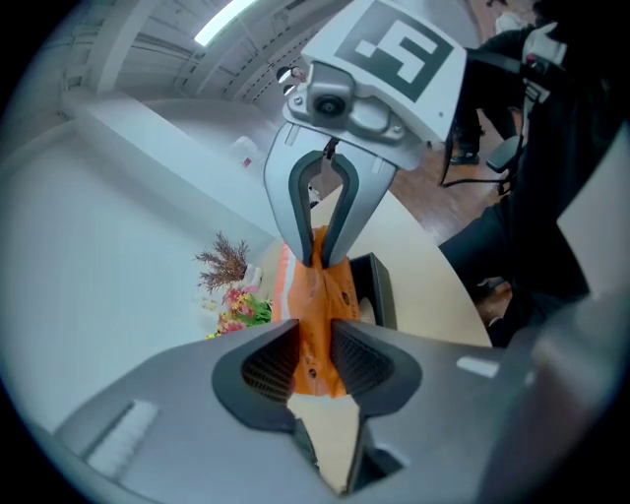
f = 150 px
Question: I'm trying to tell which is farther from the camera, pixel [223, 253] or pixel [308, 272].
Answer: pixel [223, 253]

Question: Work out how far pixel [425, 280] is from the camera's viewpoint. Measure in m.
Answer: approx. 0.242 metres

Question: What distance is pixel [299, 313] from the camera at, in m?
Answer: approx. 0.120 metres

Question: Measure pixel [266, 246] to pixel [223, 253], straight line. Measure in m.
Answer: approx. 0.558 metres

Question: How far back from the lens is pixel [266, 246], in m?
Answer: approx. 1.087 metres

